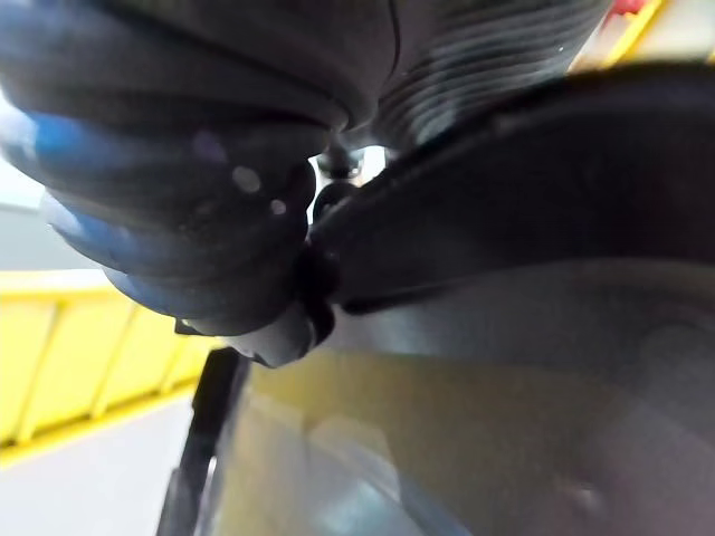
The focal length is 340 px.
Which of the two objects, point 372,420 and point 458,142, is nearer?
point 458,142

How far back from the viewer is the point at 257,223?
0.062 meters

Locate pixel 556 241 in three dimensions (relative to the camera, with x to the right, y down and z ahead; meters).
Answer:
(0.041, -0.008, 0.067)

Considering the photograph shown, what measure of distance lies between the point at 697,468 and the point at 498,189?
0.236 ft

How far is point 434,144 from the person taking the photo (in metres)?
0.068

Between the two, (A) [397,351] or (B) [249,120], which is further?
(A) [397,351]

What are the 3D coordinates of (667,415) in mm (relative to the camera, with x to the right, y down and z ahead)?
(67, 28, 69)

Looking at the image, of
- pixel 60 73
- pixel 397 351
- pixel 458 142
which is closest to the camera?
pixel 60 73

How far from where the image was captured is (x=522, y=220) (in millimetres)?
67

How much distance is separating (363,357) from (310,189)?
0.206ft

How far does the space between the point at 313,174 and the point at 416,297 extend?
4.0 cm

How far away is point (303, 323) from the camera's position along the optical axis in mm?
91

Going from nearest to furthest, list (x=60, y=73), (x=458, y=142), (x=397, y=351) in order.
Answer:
(x=60, y=73)
(x=458, y=142)
(x=397, y=351)

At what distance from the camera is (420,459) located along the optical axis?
0.068m

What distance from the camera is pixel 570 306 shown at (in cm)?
7.3

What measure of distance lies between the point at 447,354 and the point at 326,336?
3.5 centimetres

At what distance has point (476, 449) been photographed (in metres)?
0.062

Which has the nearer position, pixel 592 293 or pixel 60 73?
pixel 60 73

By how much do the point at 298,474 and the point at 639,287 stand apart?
133 mm

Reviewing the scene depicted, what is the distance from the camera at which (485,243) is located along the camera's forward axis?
0.241 ft

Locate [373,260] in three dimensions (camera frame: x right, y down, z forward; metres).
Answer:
(0.006, -0.005, 0.084)

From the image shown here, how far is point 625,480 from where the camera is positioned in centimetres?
7.8

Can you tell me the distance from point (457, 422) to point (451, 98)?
7.6 cm
